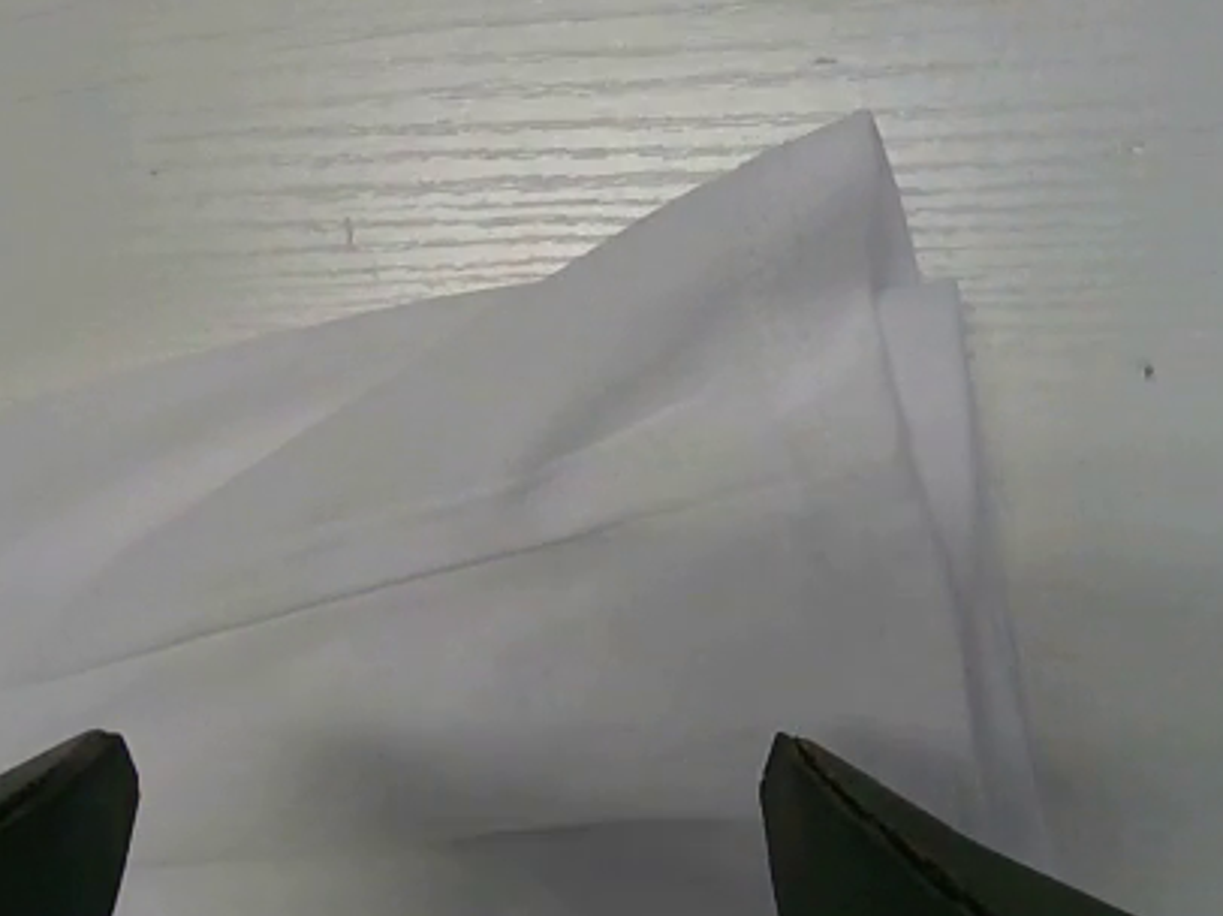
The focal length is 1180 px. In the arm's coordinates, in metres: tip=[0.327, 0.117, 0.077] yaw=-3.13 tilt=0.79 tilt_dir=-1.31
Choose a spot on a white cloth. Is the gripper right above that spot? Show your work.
White cloth: at (450, 601)
Spot straight below the gripper: (542, 687)
Error right in the picture: about -0.017 m
Error up in the picture: about 0.015 m
Picture right, in the arm's axes = (cos(yaw), sin(yaw)) = (cos(-3.13), sin(-3.13)) = (-1.000, -0.012)
Picture up, in the arm's axes = (-sin(yaw), cos(yaw)) = (0.012, -1.000)
Move = error right * picture right + error up * picture up = -0.017 * (-1.000, -0.012) + 0.015 * (0.012, -1.000) = (0.017, -0.015) m
Target = tip + move = (0.327, 0.117) + (0.017, -0.015) = (0.344, 0.102) m
Distance to move = sqrt(0.017^2 + (-0.015)^2) = 0.023 m
Lined up (within 0.02 m)? 0.023 >= 0.02, so no
